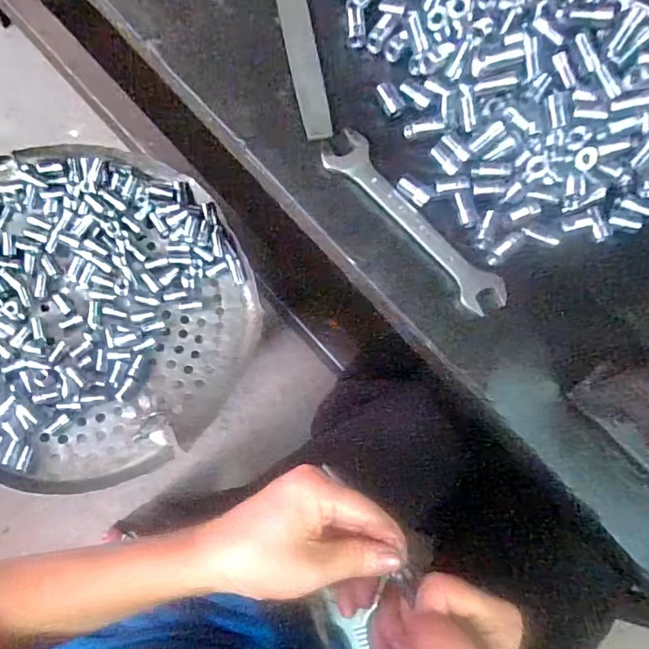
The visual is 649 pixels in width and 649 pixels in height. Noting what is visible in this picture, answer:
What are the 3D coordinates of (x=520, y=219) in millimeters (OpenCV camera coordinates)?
(140, -73, 428)

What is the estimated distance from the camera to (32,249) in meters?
0.552

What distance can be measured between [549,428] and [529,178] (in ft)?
0.613

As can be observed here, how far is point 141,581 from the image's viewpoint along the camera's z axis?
9.96 inches

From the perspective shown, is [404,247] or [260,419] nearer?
[404,247]

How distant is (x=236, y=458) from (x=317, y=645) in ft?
1.806

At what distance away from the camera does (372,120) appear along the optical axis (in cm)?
43.8

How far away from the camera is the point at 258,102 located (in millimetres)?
430

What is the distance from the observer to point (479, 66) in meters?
0.448

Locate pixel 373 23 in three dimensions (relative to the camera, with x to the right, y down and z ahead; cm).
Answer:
(3.2, -23.4, 45.6)

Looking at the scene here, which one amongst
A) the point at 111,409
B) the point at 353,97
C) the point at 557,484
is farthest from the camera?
the point at 111,409

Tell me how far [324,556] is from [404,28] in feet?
1.330

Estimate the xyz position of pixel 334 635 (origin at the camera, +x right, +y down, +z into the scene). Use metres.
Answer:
(0.006, 0.250, 0.387)

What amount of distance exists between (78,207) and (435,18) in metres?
0.395

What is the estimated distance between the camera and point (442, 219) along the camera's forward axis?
0.422 meters

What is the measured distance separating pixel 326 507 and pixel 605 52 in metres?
0.373

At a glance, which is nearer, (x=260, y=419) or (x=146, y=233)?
(x=146, y=233)

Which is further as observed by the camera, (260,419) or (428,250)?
(260,419)

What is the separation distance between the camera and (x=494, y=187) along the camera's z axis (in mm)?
432

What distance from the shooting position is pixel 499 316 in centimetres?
41.5

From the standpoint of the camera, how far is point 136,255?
1.896 ft

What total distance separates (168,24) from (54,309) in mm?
308

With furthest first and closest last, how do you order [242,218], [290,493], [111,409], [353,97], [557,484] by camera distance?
[242,218] > [111,409] > [353,97] > [557,484] > [290,493]
